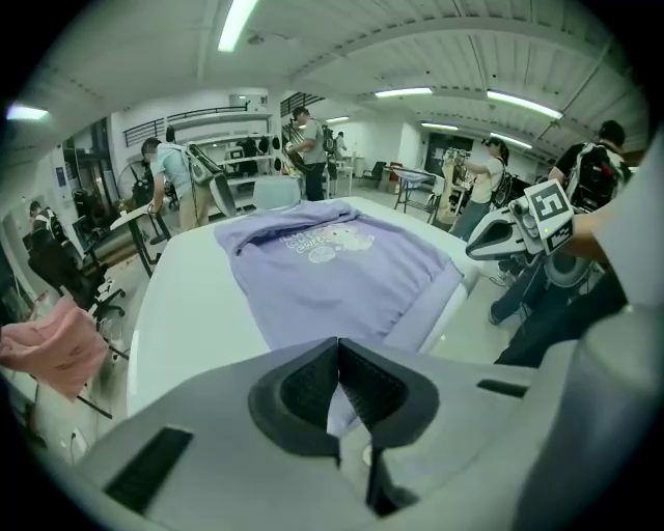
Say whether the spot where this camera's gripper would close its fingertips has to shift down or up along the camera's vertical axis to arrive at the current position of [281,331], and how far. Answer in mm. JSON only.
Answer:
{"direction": "down", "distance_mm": 35}

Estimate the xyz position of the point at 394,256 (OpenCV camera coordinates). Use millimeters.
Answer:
(125, -13, 322)

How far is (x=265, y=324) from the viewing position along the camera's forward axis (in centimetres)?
19.0

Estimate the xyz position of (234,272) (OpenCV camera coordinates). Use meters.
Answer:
(-0.181, 0.017, 0.253)

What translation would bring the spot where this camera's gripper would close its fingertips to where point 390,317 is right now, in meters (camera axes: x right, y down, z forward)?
(0.069, 0.025, 0.097)

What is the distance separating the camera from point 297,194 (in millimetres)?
2139

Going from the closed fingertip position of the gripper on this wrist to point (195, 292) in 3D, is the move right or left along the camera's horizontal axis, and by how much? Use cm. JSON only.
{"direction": "left", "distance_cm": 25.1}

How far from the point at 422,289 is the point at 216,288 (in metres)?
0.354

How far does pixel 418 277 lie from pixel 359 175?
6130mm

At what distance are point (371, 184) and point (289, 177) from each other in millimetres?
3888

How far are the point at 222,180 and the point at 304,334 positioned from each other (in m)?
1.614

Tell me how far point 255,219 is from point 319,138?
2214 mm

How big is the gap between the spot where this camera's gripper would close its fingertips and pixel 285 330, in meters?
0.110

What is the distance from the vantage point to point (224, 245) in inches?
12.98

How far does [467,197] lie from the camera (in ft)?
10.160

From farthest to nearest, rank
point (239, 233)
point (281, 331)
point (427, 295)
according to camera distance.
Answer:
point (239, 233)
point (427, 295)
point (281, 331)

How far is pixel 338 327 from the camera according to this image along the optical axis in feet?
0.637

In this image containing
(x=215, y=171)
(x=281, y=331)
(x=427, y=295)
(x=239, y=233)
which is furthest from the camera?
(x=215, y=171)

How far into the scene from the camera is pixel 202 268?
268 millimetres

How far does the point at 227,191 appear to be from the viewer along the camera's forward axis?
123.1 cm

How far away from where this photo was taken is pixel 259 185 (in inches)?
79.86

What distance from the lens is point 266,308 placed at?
207mm

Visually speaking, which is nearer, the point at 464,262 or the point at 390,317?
the point at 390,317

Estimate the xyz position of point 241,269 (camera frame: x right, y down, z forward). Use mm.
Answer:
(-164, 11, 248)

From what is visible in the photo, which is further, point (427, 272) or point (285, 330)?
point (427, 272)

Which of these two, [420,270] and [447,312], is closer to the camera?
[447,312]

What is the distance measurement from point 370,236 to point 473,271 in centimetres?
26.9
